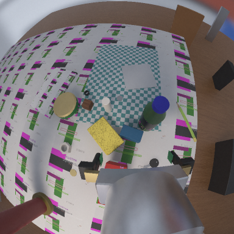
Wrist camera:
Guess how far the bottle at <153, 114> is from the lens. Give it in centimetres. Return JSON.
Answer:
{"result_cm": 19.3}
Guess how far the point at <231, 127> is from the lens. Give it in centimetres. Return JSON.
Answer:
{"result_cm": 86.0}
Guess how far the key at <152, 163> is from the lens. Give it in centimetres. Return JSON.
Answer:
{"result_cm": 26.8}
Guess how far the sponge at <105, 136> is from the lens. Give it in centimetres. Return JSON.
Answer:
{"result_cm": 27.4}
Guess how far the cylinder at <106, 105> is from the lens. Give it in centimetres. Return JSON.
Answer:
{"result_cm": 27.2}
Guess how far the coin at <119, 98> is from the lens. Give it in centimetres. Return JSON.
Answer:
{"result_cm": 33.4}
